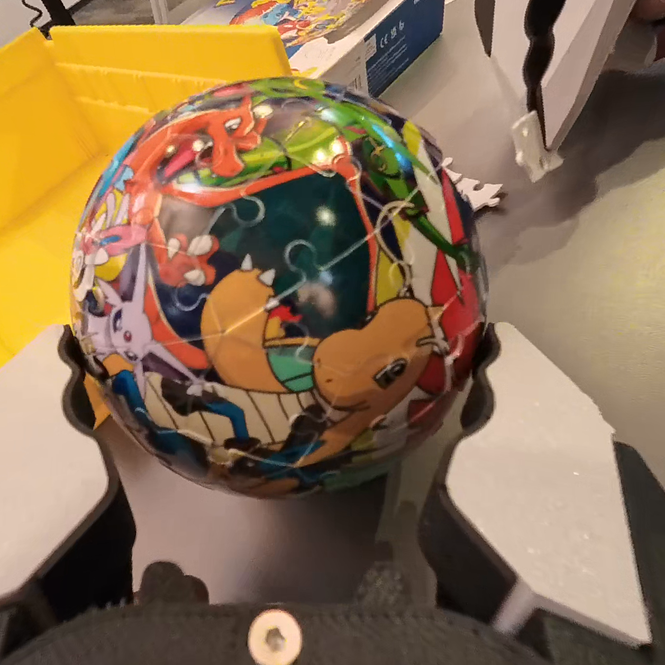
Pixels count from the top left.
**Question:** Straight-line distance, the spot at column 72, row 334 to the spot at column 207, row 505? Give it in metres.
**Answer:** 0.106

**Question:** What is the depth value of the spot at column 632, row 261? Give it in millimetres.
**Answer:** 213

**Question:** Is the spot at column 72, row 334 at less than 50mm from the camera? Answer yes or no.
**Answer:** no

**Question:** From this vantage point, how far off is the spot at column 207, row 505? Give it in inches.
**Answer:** 7.0

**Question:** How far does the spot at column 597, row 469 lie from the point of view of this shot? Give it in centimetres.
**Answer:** 8.0

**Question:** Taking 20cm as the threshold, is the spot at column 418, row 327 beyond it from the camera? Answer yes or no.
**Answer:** no

